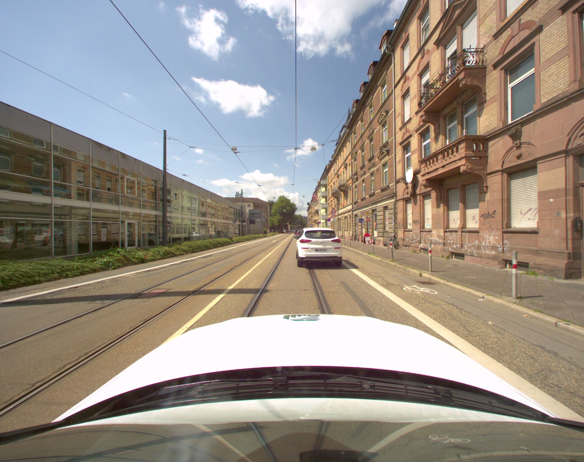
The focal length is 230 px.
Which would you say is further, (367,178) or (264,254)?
(367,178)

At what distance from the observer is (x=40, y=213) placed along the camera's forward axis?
12.6 m

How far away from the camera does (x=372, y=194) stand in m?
21.1

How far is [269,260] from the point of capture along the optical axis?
11.6m

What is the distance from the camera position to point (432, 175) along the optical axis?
10504 mm

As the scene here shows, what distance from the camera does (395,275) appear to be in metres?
7.80

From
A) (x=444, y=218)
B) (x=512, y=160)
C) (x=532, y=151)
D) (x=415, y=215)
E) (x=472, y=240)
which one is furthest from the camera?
(x=415, y=215)

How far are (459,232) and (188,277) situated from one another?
11.3 meters

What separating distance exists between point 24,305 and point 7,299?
1.05 metres

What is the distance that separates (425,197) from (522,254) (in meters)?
6.56

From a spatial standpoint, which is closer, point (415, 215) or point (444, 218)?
point (444, 218)

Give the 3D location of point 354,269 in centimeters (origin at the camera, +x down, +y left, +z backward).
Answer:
(148, -245, -880)

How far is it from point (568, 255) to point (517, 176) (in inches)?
115

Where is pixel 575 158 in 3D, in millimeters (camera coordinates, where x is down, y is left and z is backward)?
(-1921, -7628, -5825)

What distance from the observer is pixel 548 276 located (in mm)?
6161

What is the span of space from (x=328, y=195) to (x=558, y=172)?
4681 centimetres

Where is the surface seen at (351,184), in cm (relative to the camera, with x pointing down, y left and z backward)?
(-591, -787, -2918)

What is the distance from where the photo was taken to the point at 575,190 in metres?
5.84

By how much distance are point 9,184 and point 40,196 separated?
1.41m

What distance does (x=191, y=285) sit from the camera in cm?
645

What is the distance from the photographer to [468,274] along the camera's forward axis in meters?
7.07

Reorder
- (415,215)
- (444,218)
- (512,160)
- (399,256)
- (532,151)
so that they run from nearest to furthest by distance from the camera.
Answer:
(532,151), (512,160), (444,218), (399,256), (415,215)
